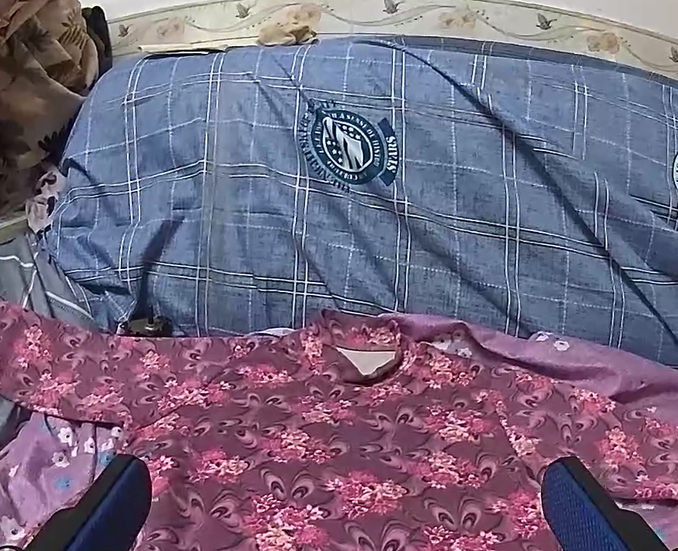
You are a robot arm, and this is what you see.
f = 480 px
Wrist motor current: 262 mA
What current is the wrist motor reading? The wrist motor current is 262 mA.
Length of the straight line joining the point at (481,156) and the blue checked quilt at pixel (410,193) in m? That's roughly 0.111 m.
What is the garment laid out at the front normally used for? Wearing on the upper body
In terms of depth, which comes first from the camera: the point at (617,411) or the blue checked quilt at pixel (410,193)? The point at (617,411) sits closer.
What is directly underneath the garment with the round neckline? A light purple flowered cloth
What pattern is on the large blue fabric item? A check of pale lines
